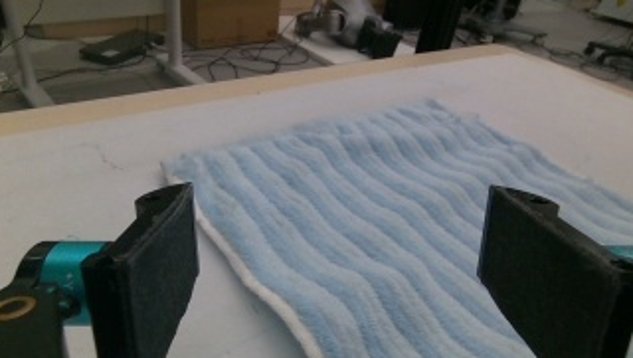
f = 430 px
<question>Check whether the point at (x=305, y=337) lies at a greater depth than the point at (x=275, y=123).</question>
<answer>no</answer>
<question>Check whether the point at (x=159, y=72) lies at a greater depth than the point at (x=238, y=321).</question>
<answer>yes</answer>
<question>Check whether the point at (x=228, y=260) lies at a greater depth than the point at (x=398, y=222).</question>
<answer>no</answer>
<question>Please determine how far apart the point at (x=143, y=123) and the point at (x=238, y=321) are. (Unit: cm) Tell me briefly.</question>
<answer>It's about 18.3 centimeters.</answer>
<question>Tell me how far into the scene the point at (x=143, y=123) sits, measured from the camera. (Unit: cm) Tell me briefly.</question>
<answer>Its depth is about 30.1 centimeters.</answer>
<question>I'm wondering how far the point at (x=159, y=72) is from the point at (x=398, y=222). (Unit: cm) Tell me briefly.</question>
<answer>Estimated: 192.7 centimeters.</answer>
